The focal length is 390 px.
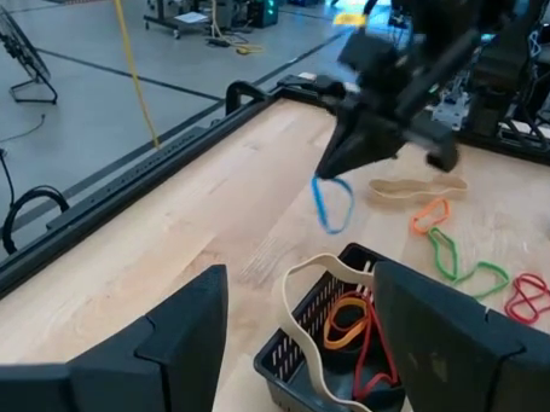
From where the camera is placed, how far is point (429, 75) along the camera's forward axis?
360 millimetres

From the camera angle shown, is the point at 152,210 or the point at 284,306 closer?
the point at 284,306

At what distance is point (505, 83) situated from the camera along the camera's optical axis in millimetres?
601

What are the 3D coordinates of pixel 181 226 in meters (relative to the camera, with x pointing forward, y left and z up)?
(0.415, 0.100, -0.022)

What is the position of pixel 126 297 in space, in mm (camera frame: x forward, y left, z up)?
(330, 127, -79)

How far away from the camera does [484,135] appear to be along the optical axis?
64.5 centimetres

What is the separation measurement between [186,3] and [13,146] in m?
3.209

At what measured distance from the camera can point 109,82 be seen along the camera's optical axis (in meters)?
2.974

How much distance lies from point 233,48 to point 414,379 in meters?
4.226

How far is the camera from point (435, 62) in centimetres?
36.4

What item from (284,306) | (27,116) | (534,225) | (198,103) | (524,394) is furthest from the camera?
(198,103)

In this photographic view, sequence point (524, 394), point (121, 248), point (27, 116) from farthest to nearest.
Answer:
point (27, 116), point (121, 248), point (524, 394)

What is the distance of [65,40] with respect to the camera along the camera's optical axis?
145.51 inches

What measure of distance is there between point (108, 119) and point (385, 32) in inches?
97.09

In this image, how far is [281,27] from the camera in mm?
4915

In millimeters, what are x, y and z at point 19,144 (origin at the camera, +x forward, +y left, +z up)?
(2119, 1422, 343)

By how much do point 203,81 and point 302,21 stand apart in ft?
8.652

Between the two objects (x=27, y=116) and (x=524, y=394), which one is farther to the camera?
(x=27, y=116)

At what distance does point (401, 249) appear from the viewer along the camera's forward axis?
420 mm

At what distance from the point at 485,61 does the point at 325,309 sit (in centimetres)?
49.8

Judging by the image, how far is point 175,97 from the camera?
285.2cm

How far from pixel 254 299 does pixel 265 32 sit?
191.14 inches

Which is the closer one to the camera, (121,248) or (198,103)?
(121,248)
